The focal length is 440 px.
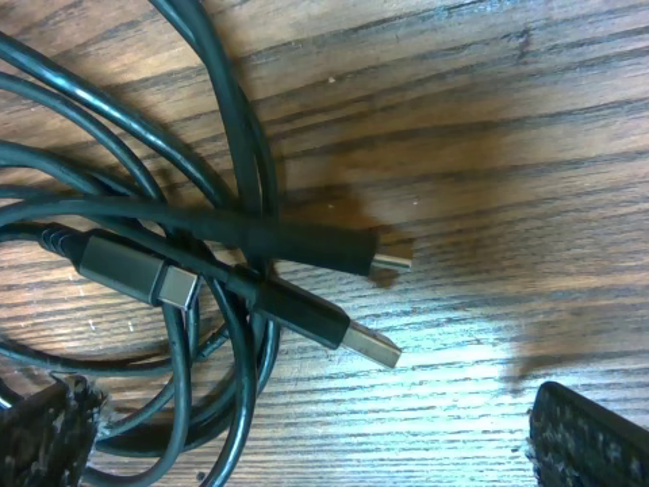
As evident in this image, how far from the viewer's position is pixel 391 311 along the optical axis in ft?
0.351

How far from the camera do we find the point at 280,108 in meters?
0.096

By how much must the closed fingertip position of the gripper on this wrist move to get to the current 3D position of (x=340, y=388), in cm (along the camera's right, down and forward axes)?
(0.5, 0.4, 2.2)

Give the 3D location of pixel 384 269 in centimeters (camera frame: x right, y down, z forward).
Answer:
(1.4, 0.6, 10.4)

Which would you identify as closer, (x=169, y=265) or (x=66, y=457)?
(x=66, y=457)

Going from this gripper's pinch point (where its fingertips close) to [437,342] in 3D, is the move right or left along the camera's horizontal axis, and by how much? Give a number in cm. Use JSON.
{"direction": "right", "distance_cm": 2.9}

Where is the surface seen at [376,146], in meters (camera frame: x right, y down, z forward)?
(0.011, -0.021, 0.095)

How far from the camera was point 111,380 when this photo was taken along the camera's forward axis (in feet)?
0.431

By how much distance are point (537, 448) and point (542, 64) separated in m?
0.079

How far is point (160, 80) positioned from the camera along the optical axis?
0.099 metres

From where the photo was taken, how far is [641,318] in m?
0.096

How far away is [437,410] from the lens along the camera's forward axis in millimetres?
114

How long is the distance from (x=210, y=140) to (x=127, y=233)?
0.032 m

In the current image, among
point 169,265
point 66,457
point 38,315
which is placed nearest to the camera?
point 66,457

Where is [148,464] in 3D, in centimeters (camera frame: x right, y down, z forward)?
(-5.7, 7.2, 14.1)

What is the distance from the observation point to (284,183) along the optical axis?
10.1 cm

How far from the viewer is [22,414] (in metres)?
0.072

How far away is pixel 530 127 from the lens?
0.288ft

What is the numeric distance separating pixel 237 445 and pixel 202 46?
0.329ft

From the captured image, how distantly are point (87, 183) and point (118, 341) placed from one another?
4.8 centimetres

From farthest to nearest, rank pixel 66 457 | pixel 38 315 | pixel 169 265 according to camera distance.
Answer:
pixel 38 315
pixel 169 265
pixel 66 457

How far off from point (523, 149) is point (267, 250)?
0.058 m

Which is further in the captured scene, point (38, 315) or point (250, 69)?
point (38, 315)

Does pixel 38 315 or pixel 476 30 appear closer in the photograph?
pixel 476 30

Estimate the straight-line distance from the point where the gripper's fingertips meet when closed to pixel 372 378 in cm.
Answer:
2.4

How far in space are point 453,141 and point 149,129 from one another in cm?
6.8

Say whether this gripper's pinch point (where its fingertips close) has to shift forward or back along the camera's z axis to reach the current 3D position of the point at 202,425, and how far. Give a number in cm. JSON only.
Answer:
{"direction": "forward", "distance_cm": 3.1}
